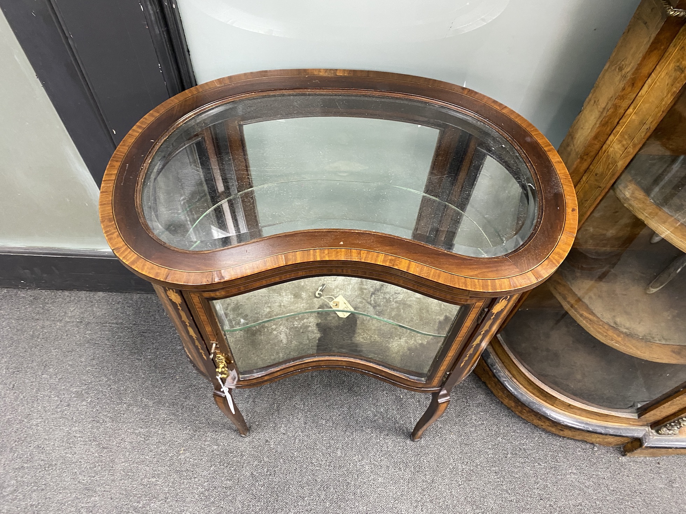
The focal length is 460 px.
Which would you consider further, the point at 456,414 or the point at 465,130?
the point at 456,414

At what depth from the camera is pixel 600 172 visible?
2.20 ft

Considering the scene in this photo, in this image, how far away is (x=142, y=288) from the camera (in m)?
1.15

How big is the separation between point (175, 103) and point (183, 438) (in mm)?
655

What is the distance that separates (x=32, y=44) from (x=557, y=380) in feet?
3.63

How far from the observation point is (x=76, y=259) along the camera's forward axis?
1.09m

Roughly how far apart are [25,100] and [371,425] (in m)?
0.90

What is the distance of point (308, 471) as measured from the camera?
91 centimetres

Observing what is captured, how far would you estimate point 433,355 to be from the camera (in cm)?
71

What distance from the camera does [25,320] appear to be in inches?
43.1

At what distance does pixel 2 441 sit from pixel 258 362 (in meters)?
0.61

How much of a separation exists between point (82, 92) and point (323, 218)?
473mm

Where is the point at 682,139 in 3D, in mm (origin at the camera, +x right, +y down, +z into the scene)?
(435, -150, 592)

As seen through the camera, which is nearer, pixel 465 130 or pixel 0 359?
pixel 465 130

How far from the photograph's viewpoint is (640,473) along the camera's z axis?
37.4 inches

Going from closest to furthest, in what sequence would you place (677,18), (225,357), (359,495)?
1. (677,18)
2. (225,357)
3. (359,495)

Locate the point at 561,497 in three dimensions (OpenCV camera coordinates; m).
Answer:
(0.43, 0.47, 0.91)

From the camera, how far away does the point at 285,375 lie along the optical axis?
0.77 meters

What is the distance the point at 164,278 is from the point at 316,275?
0.18 metres

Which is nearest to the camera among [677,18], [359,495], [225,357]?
[677,18]

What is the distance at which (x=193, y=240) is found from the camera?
1.92 ft

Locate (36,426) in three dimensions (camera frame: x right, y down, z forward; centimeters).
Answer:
(-62, 35, 94)
